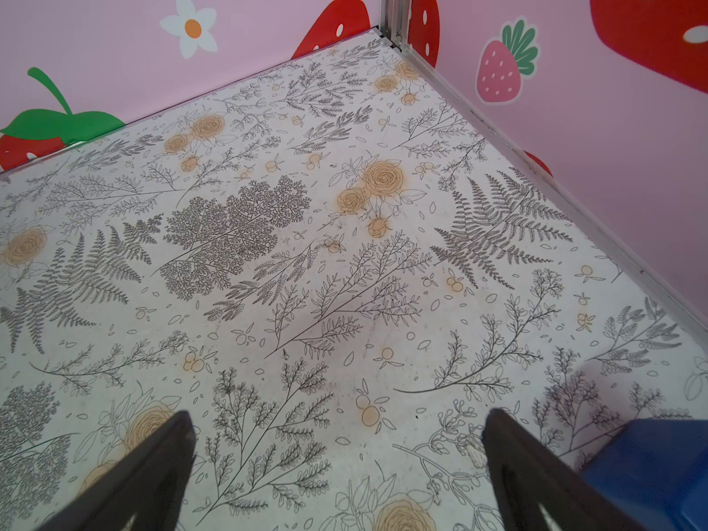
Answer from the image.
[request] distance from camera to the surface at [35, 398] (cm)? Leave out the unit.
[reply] 22.3
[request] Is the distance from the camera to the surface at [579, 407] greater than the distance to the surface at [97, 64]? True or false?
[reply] False.
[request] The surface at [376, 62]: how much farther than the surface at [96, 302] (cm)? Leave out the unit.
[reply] 12.9
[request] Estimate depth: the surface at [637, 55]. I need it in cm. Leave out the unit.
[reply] 23.3
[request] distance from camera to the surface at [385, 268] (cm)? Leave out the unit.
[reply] 26.0
